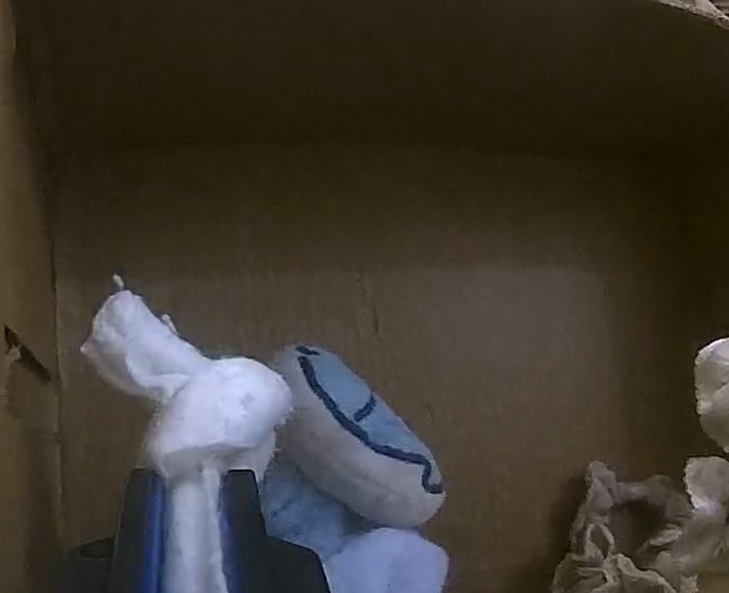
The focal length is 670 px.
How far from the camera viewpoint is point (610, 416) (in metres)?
0.250

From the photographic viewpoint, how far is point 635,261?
0.901 feet

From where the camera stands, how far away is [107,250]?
205 millimetres

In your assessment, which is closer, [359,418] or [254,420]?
[254,420]

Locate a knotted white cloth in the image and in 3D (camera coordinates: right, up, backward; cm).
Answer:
(199, 388), at (-3.0, -1.7, -12.0)

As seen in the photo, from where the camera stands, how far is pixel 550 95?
0.728ft

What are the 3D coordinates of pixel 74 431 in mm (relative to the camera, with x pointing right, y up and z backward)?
(-86, -41, -186)

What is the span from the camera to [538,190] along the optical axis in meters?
0.266

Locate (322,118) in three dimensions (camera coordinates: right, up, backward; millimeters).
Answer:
(-12, 59, -219)

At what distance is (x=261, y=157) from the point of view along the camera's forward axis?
0.754ft

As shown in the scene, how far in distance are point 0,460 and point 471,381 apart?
163mm

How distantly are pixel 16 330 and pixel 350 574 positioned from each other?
101 millimetres

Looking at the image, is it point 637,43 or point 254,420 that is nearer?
point 254,420

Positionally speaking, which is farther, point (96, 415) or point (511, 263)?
point (511, 263)

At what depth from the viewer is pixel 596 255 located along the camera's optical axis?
26.8 cm

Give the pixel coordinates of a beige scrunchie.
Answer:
(623, 541)

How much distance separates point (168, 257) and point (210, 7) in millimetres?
88

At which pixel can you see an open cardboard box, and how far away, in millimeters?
[416, 93], 211 millimeters

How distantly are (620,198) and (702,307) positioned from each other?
0.062m

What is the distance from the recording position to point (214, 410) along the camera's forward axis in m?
0.117
